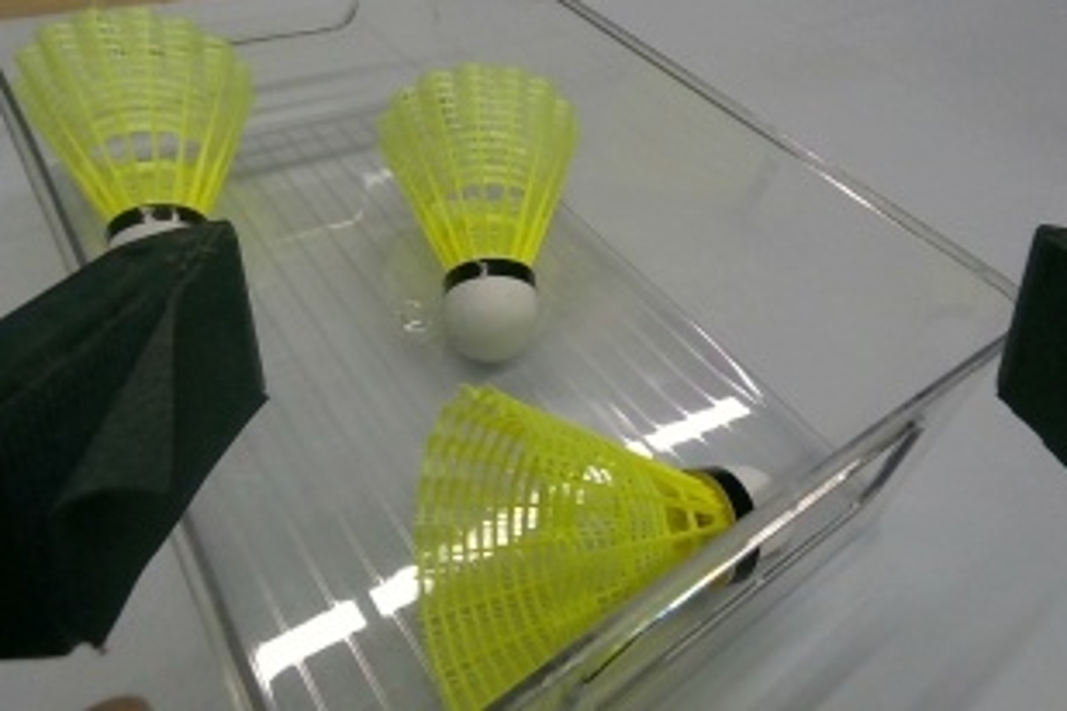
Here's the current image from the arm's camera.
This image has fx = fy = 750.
Operator: Scanning this image left to right, as in English, would you reach the yellow shuttlecock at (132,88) before or after the centre?
Robot: before
Operator: Measured horizontally, which side edge of the photo is a shorter distance from the tray at (775,326): left or right?
Robot: right
Operator: To move the yellow shuttlecock closer to the middle of the picture, which way would it have to go, left or right?
Robot: right
